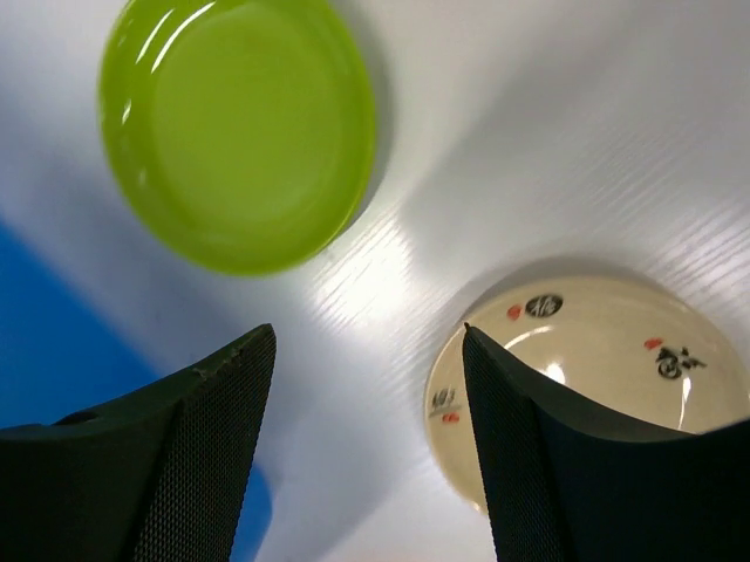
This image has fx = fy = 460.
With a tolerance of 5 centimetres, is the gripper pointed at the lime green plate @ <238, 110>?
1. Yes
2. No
2
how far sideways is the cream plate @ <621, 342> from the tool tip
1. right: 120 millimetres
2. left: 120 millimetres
1
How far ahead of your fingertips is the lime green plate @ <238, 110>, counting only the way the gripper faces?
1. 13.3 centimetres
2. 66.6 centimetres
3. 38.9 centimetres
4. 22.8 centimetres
1
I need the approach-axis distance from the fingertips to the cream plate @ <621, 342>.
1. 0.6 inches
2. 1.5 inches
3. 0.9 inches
2
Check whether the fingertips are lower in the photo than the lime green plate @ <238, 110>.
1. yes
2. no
1
